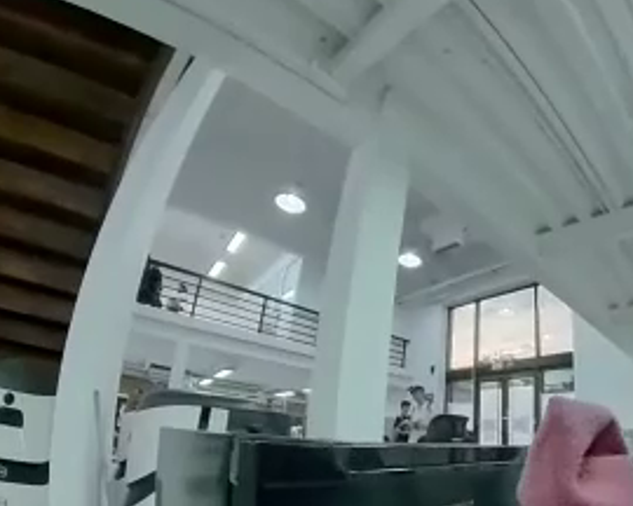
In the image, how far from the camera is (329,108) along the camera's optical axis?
1.862 m

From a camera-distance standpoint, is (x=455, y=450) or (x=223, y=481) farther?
(x=455, y=450)

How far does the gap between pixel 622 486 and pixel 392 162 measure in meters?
1.849

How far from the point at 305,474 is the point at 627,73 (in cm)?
210.7

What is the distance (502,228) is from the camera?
89.83 inches

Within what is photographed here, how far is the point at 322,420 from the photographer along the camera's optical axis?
4.262ft

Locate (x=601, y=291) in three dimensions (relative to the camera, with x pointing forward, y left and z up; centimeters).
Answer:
(305.9, -304.1, -24.6)

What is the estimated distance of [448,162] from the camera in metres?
2.112

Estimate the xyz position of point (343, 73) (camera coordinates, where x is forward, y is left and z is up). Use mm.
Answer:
(1750, -77, 846)

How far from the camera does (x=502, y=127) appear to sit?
1.919m

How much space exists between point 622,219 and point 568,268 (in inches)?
33.83

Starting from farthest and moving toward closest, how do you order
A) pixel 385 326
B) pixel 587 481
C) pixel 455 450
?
pixel 385 326 → pixel 455 450 → pixel 587 481

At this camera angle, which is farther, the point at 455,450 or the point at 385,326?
the point at 385,326

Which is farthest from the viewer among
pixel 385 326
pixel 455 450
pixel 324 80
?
pixel 324 80

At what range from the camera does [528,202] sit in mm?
2363

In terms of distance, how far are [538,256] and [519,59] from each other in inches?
62.84

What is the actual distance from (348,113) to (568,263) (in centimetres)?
236.0

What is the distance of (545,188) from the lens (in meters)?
2.186

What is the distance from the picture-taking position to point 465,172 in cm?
218.7

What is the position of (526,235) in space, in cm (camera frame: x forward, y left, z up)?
(245.5, -155.0, 21.6)

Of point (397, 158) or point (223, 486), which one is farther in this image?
point (397, 158)

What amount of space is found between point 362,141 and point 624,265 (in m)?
2.701

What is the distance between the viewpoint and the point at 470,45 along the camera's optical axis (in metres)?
1.600
